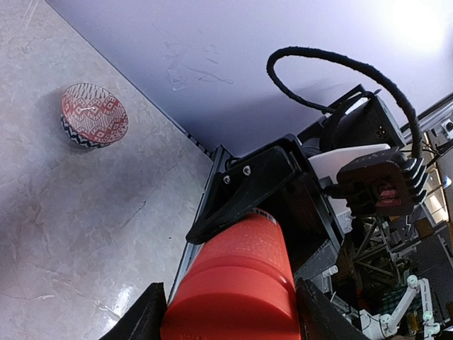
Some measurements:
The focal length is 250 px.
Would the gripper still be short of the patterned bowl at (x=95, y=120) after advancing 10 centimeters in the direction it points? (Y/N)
Y.
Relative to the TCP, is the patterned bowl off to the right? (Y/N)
N.
